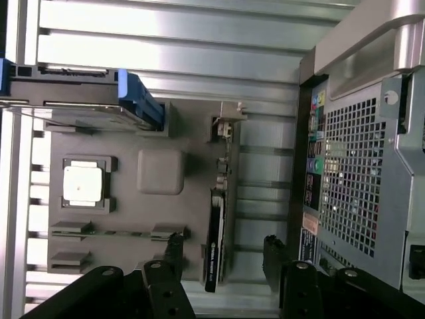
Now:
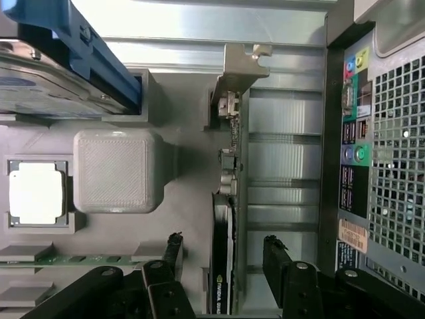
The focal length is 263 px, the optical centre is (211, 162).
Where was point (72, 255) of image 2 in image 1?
[106, 230]
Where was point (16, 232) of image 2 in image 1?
[66, 212]
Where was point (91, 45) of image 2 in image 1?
[145, 98]
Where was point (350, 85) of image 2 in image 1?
[314, 115]
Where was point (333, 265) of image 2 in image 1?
[298, 246]
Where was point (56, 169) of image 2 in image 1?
[97, 167]
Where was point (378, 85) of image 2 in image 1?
[328, 118]
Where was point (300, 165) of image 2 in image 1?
[277, 171]
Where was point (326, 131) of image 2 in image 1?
[296, 147]
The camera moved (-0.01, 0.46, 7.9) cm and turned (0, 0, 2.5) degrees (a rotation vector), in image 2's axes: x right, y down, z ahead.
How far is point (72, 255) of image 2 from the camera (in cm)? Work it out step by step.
Same point in image 1: (106, 230)
Lens distortion: small
With the camera's turn undone = (106, 230) rotated by (0, 0, -2.5) degrees = (109, 235)
Disparity in x = 109 - 72 = 37 px
Pixels from centre = 109 - 211 = -102 px
Depth = (focal length * move right - pixels from centre * move ahead) / disparity = (263 * (-0.01) - (-102) * 7.9) / 37 = (-2.63 - (-805.8)) / 37 = 803.17 / 37 = 21.7 cm
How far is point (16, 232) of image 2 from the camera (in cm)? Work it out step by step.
Same point in image 1: (66, 212)
Lens distortion: small
With the camera's turn undone = (66, 212) rotated by (0, 0, -2.5) degrees = (68, 218)
Disparity in x = 68 - 16 = 52 px
Pixels from centre = 68 - 211 = -143 px
Depth = (focal length * move right - pixels from centre * move ahead) / disparity = (263 * (-0.01) - (-143) * 7.9) / 52 = (-2.63 - (-1129.7)) / 52 = 1127.07 / 52 = 21.7 cm
